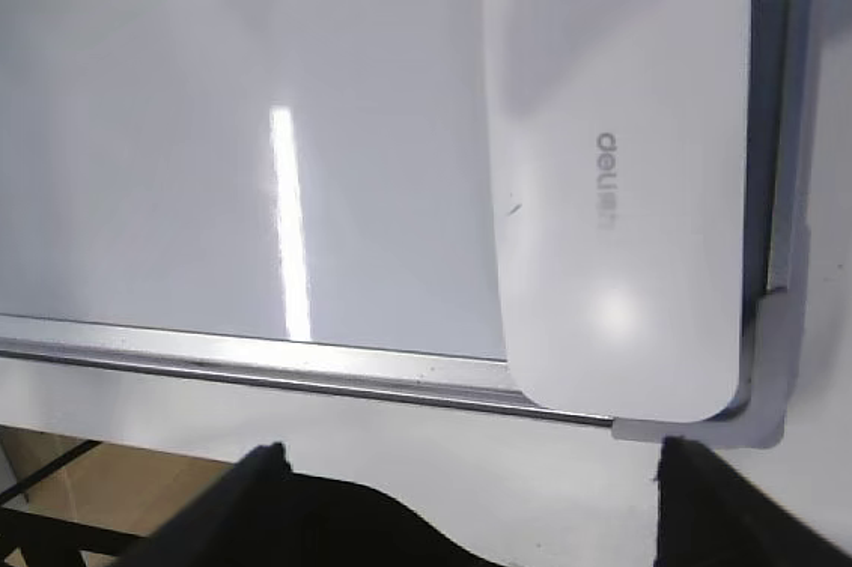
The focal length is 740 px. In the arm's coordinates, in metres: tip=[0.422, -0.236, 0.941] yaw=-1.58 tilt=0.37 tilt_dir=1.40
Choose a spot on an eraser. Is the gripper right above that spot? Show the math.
Eraser: pixel (625, 197)
Where the gripper would land: (577, 322)
Offset right in the picture ≈ 0.010 m
Offset up in the picture ≈ 0.033 m
Picture right, in the arm's axes = (cos(yaw), sin(yaw)) = (cos(-1.58), sin(-1.58)) = (-0.009, -1.000)
Picture up, in the arm's axes = (-sin(yaw), cos(yaw)) = (1.000, -0.009)
Move = offset right × picture right + offset up × picture up = 0.010 × (-0.009, -1.000) + 0.033 × (1.000, -0.009) = (0.033, -0.010) m
New position = tip + move = (0.422, -0.236) + (0.033, -0.010) = (0.455, -0.246) m
Length of the move = √(0.033² + (-0.010)²) = 0.034 m
Lined up (within 0.02 m)? 0.034 ≥ 0.02, so no
